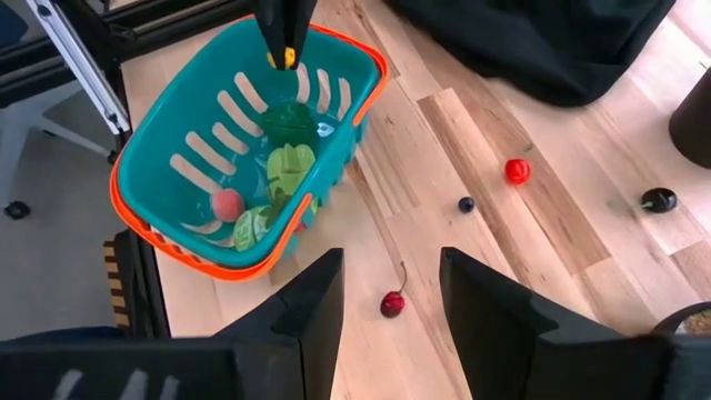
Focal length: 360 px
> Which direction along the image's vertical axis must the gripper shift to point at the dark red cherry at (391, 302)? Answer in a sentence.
Shift down.
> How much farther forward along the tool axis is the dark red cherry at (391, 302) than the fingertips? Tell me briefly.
16.8 centimetres more.
